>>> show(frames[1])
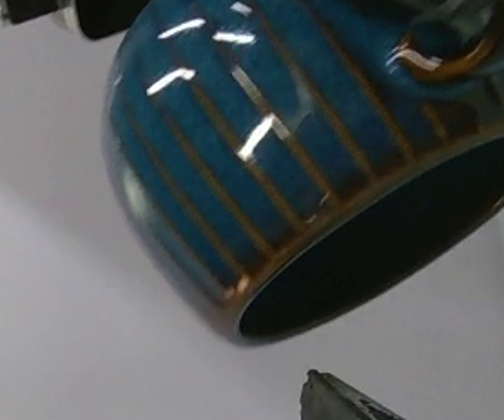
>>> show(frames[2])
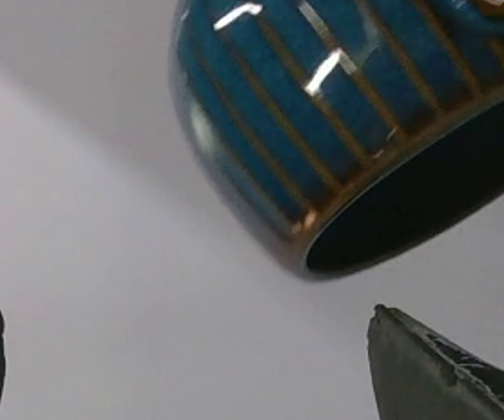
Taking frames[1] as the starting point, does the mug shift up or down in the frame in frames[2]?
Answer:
up
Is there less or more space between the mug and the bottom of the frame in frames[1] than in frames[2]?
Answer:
less
